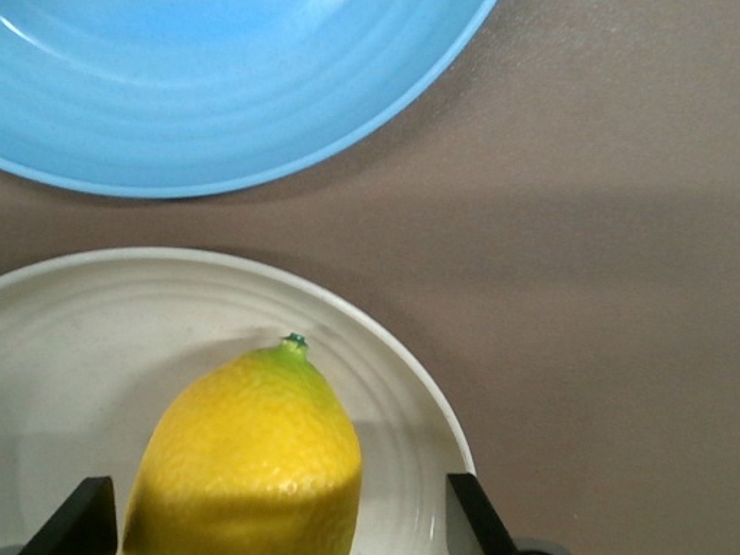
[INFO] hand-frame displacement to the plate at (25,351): left: 7.6 cm, up: 3.8 cm and forward: 0.6 cm
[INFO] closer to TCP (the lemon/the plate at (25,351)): the lemon
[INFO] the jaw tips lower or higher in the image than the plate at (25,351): lower
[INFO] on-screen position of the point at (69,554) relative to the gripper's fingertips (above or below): below
